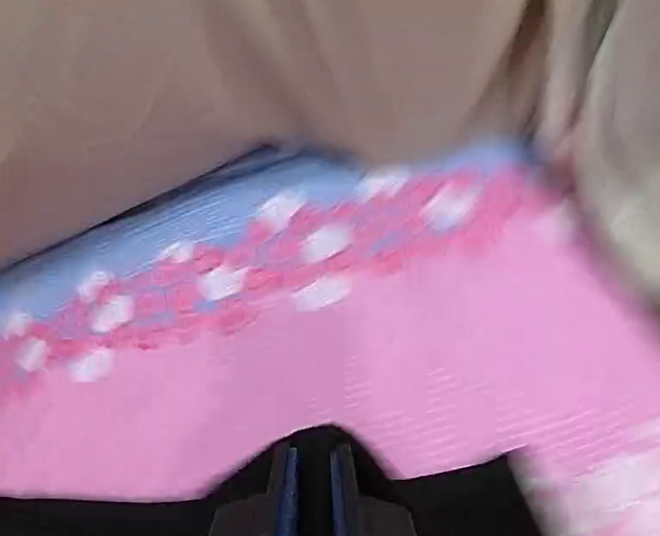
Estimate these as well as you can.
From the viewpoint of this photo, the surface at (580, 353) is 0.31 m away.
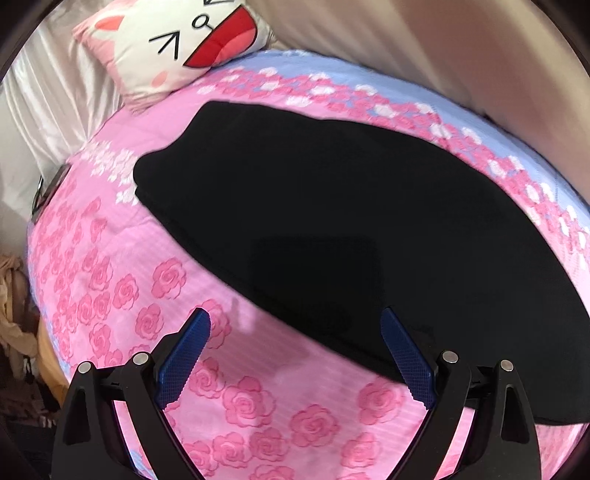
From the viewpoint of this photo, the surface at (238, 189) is 0.18 m away.
